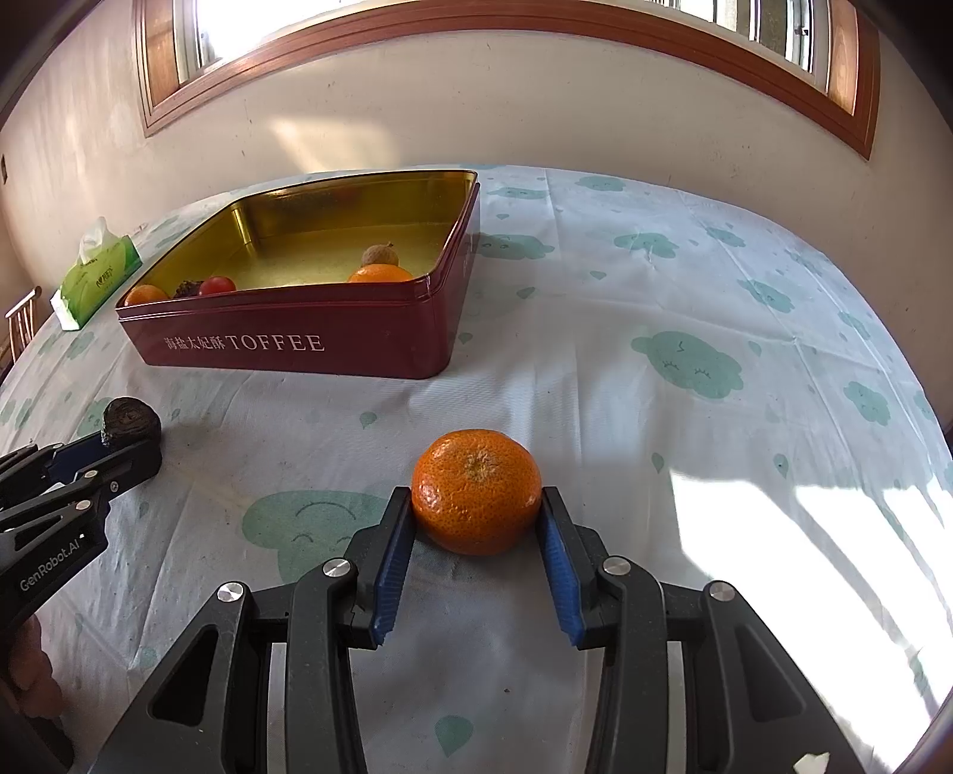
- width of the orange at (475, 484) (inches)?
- 1.5 inches
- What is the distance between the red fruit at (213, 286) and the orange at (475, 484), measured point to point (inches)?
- 8.8 inches
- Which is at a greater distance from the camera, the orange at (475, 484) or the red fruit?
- the red fruit
